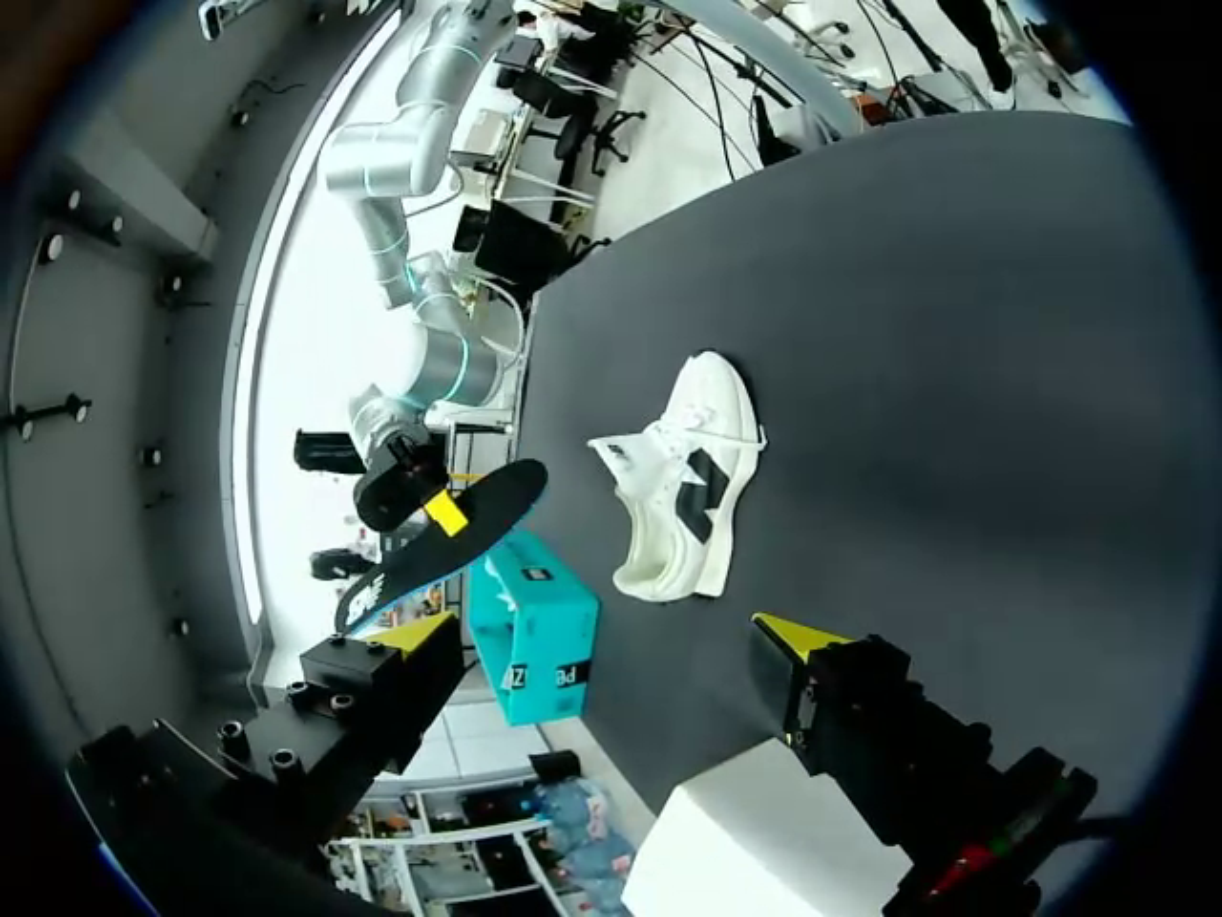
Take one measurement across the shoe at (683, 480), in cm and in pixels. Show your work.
Physical span: about 23.1 cm
Opposite edges: (669, 401), (704, 594)
Span in the image = sqrt((704 - 669)^2 + (594 - 401)^2) = 196 px
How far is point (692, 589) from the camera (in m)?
0.439
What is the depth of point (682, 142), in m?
1.744
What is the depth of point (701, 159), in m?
1.602
